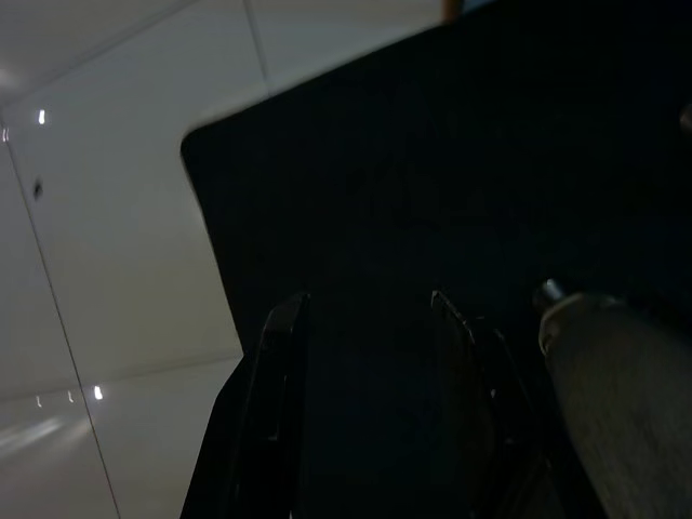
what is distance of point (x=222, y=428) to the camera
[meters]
I'd estimate 0.066 meters.
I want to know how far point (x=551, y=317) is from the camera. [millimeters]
The camera is 269 millimeters from point (x=551, y=317).
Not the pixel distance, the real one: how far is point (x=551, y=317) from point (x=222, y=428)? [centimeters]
About 24.9 centimeters.
